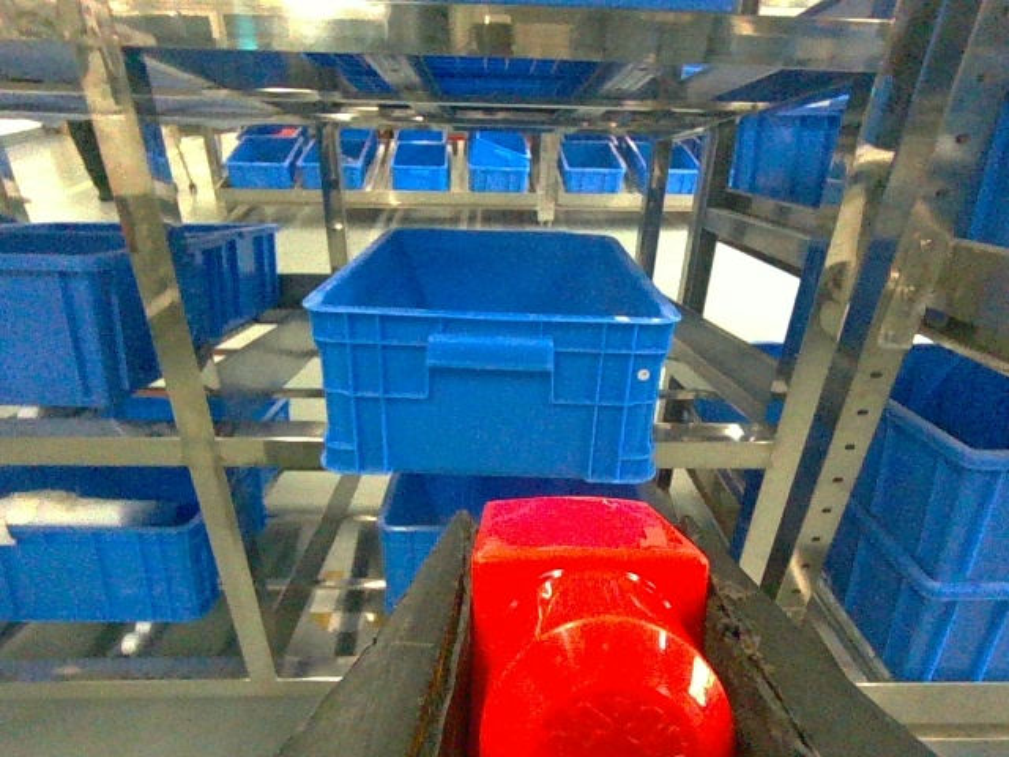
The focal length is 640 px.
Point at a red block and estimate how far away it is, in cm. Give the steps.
Location: (590, 590)
Opposite edges: (473, 626), (702, 626)
Apparent size = 702 − 473 = 229 px
True size ≈ 2.9 cm
Depth = focal length × true size / apparent size = 640 × 2.9 / 229 = 8.1 cm
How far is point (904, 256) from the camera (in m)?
0.620
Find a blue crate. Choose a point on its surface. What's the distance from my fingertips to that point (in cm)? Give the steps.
Where the fingertips would meet: at (567, 537), depth ≈ 10.1 cm
Blue crate: at (484, 354), depth ≈ 52.6 cm
Ahead = object depth − fingertip depth = 52.6 − 10.1 = 42.5 cm
Right of the fingertips ≈ -3.1 cm
Down from the fingertips ≈ -5.6 cm
Straight-line distance = √(ahead² + right² + down²) = √(42.5² + (-3.1)² + (-5.6)²) = 43.0 cm
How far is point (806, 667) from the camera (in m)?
0.065
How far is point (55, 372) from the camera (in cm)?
69.7
